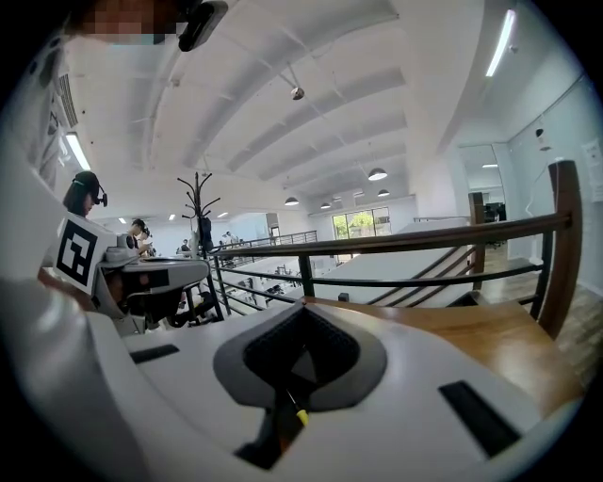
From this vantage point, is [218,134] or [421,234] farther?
[218,134]

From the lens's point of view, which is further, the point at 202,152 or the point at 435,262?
the point at 202,152

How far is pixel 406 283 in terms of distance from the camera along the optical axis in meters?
0.63

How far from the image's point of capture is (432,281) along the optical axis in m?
0.55

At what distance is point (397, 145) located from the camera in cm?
406.7

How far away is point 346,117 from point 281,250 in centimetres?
406.8

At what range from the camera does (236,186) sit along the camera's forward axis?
215.94 inches

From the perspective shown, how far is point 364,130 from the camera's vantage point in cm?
354.6

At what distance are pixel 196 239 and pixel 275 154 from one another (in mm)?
4576

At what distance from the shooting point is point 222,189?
5193mm

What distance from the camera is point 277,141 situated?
3.79 metres

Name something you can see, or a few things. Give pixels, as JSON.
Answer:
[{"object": "yellow screwdriver", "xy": [299, 415]}, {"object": "dark railing", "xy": [396, 248]}]

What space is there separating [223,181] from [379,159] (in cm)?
623.2

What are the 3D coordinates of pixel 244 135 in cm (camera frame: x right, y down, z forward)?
(-167.5, -291.4, 334.9)

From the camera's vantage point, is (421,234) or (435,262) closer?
(421,234)

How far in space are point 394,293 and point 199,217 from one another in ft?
9.37

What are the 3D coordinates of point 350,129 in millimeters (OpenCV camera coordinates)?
(1400, -3225, 3518)

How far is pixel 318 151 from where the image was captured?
4.55 meters
